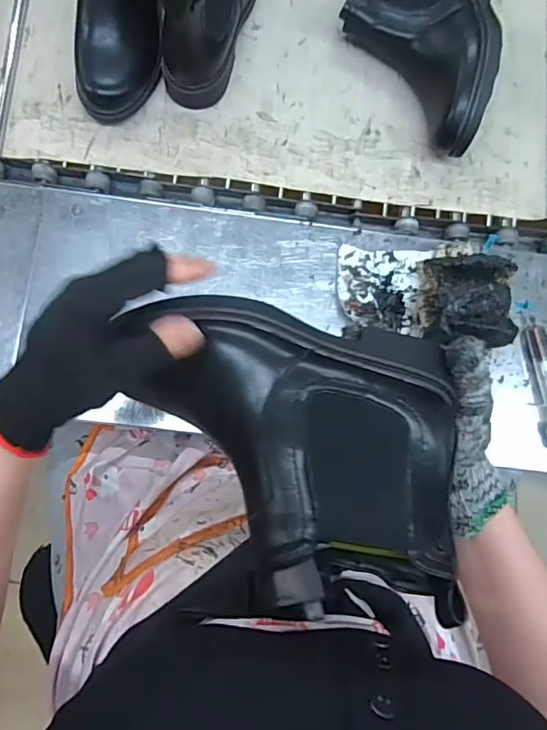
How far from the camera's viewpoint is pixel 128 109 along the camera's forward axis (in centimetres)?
54.5

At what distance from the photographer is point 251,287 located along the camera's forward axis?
1.709ft

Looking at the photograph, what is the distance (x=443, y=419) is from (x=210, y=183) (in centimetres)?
37.2

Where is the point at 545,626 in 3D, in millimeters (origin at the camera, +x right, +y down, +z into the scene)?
(174, 167, 343)

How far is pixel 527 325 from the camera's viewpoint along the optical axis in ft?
1.773

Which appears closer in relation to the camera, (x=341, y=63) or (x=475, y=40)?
(x=475, y=40)

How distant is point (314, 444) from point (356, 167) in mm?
387

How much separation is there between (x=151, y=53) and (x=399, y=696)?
0.599 metres

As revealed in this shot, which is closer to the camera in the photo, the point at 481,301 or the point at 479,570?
the point at 479,570

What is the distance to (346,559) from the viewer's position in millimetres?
316

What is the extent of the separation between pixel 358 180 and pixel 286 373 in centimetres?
34.3

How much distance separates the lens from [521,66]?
0.605 meters

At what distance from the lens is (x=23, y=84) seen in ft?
1.835

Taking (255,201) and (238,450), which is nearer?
(238,450)

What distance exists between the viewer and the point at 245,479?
1.054 ft

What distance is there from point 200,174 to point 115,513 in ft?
1.193

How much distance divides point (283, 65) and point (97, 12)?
20.7cm

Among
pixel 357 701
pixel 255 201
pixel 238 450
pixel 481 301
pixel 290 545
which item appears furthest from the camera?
pixel 255 201

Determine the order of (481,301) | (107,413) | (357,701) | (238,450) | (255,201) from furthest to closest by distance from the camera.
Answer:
(107,413)
(255,201)
(481,301)
(238,450)
(357,701)

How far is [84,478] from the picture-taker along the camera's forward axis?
486 mm

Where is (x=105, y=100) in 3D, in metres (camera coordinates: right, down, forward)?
(-0.177, -0.279, 0.526)

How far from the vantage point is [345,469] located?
302 mm

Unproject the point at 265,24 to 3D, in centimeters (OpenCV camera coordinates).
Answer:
(-0.9, -39.7, 58.3)
